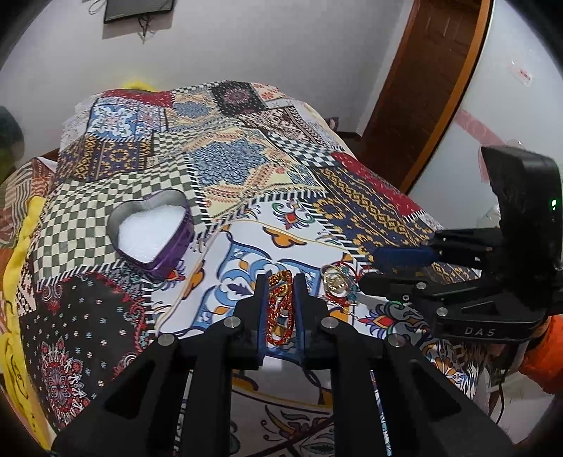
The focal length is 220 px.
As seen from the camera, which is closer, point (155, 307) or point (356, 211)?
point (155, 307)

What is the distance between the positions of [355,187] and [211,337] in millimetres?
322

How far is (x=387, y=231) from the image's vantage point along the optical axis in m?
0.254

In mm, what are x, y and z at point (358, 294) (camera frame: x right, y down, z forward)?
(64, 57, 168)

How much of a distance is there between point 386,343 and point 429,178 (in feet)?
4.328

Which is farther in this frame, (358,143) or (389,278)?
(358,143)

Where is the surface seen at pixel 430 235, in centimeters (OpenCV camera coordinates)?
(22.7, 1.3, 27.5)

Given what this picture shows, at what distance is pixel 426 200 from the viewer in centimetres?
108.5

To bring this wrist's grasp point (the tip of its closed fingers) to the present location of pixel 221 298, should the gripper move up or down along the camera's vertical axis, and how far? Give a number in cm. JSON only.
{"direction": "down", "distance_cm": 2.0}

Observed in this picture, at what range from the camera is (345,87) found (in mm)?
1590

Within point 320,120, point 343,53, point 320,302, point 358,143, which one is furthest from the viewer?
point 358,143

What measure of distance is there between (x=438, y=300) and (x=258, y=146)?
329 mm

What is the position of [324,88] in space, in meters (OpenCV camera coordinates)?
(0.351, -1.158, 1.516)

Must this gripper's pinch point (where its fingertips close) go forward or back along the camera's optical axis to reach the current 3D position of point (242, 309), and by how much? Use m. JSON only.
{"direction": "back", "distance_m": 0.040}

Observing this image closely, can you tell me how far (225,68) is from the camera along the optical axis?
3.500ft

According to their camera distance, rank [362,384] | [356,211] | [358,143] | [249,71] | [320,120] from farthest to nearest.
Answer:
1. [358,143]
2. [249,71]
3. [320,120]
4. [356,211]
5. [362,384]

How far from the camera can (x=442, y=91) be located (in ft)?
3.590

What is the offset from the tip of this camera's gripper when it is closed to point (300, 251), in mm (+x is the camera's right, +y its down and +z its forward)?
(17, -12, 68)

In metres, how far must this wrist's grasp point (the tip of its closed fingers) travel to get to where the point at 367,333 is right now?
0.075

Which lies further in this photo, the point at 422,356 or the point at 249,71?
the point at 249,71

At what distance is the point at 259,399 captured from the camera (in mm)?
96

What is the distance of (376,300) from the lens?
0.533ft

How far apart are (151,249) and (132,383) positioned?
0.156 metres

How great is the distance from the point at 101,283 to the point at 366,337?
0.238 m

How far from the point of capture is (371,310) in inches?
6.03

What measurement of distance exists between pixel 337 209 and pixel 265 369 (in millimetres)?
205

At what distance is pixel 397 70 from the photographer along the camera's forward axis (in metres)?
1.409
